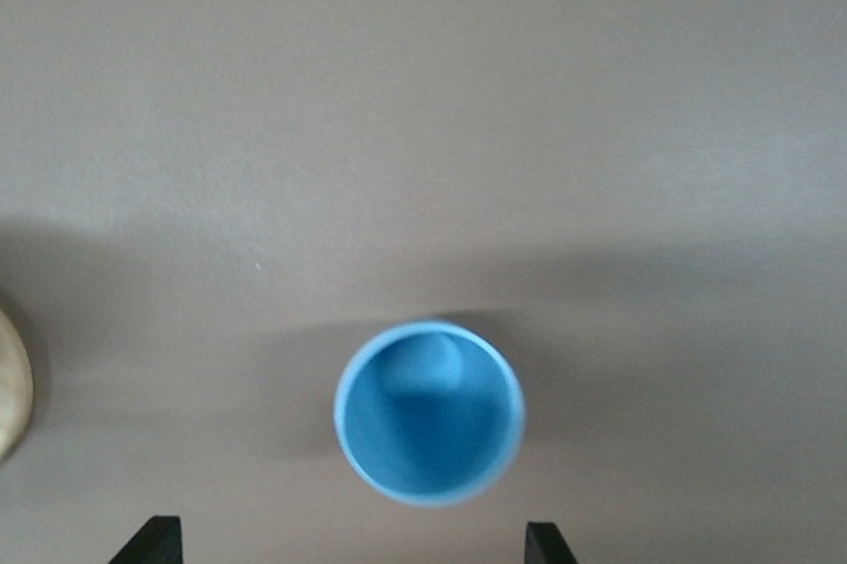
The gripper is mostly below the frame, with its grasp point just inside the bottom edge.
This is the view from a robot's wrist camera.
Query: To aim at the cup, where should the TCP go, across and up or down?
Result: Right 3.2 cm; up 0.3 cm.
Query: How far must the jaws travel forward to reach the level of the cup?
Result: Around 18.6 cm.
